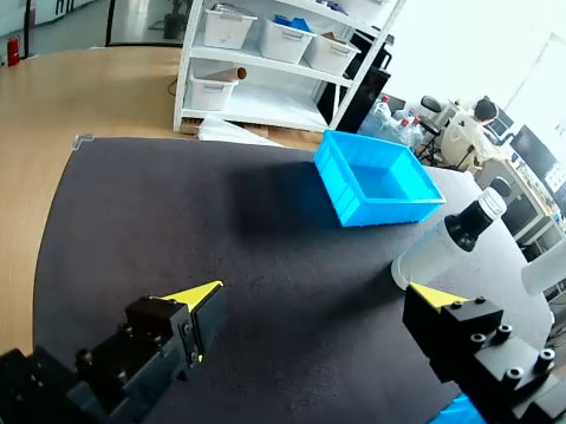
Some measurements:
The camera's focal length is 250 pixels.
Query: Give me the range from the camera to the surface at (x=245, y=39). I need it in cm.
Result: 127 centimeters.
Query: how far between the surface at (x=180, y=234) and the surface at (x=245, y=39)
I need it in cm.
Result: I get 146 centimeters.
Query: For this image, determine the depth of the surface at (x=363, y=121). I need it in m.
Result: Roughly 1.93 meters.
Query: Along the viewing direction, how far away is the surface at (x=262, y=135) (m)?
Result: Close to 1.67 meters.
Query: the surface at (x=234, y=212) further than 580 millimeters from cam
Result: no
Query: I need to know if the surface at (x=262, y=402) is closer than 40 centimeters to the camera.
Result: yes
